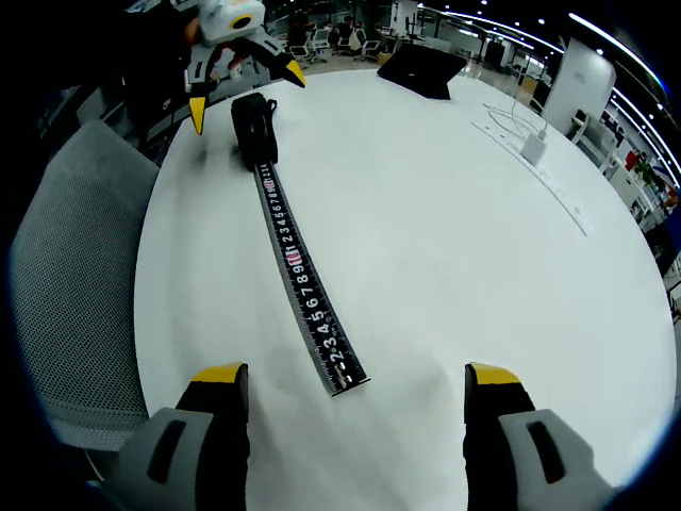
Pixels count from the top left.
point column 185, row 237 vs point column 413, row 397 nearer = point column 413, row 397
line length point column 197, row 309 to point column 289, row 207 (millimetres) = 129
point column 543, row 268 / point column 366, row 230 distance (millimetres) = 197
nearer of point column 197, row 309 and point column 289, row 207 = point column 197, row 309
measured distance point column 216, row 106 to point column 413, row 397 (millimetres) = 690
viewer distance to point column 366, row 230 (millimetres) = 196
